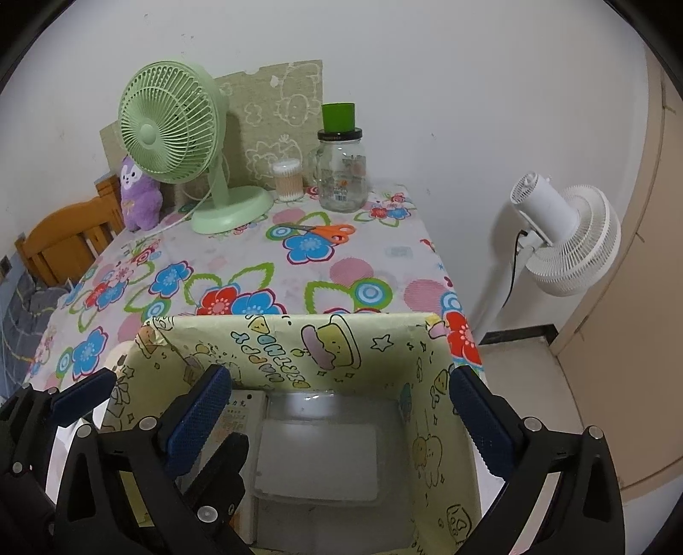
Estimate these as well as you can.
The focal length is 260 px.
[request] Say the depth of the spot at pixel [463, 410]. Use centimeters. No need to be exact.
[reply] Somewhere near 9 centimeters.
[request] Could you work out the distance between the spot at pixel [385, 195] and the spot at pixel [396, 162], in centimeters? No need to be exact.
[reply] About 10 centimeters apart.
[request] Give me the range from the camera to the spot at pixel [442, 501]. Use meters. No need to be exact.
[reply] Maybe 0.09 meters.
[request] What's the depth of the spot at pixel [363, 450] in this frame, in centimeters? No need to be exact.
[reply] I'd estimate 14 centimeters.
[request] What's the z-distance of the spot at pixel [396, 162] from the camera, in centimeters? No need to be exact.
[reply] It's about 52 centimeters away.
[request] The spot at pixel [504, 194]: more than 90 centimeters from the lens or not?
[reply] nope
